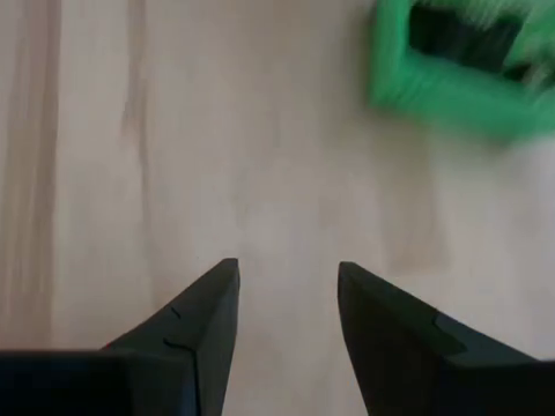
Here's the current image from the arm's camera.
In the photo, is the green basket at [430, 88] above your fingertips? Yep.
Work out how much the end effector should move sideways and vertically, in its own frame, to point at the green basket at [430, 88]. The alignment correction needed for the green basket at [430, 88] in the gripper's frame is 9.4 cm to the right and 4.6 cm up.
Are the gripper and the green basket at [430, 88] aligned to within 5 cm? Nope
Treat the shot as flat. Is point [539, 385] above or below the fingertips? In the shot, point [539, 385] is below the fingertips.
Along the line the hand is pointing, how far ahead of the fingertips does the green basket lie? The axial distance from the jaws to the green basket is 14.0 cm.
